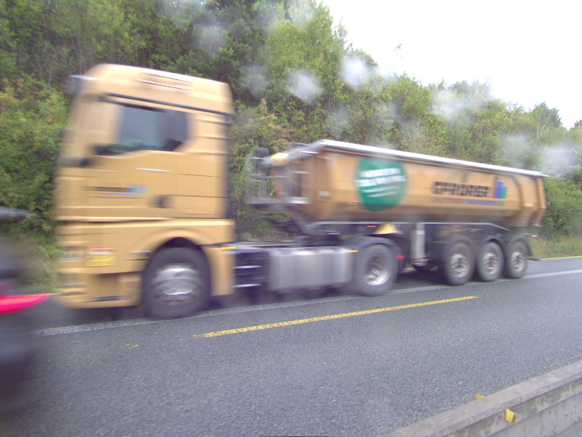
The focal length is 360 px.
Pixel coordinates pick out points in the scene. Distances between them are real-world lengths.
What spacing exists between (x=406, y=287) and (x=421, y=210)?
5.85ft

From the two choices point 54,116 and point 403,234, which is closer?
point 403,234

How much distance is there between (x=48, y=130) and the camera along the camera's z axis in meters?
10.6

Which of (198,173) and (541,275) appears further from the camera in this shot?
(541,275)

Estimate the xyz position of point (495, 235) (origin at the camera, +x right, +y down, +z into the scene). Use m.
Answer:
(5.85, 0.47, 10.06)

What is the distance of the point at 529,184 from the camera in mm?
10211

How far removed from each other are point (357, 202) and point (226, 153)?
280 cm

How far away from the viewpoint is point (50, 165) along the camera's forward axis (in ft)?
35.5

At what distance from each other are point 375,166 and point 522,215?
6034mm

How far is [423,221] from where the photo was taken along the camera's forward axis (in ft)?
28.5

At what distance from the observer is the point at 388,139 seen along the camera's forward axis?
731 centimetres

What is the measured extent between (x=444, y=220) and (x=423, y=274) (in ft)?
6.17

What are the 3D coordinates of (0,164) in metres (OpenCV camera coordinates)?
(-8.23, -1.49, 10.40)

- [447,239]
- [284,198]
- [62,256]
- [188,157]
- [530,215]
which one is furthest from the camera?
[530,215]

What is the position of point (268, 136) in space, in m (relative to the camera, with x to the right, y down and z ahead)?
(-0.37, -1.31, 5.92)

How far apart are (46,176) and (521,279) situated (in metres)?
13.9

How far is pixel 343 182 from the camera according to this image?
7233 millimetres

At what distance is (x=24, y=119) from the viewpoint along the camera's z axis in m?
10.8

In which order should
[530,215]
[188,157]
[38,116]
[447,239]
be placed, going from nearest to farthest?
[188,157]
[447,239]
[530,215]
[38,116]

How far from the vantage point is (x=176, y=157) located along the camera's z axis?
5427 mm

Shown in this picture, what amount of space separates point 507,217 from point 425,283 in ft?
15.0

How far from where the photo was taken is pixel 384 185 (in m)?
7.47
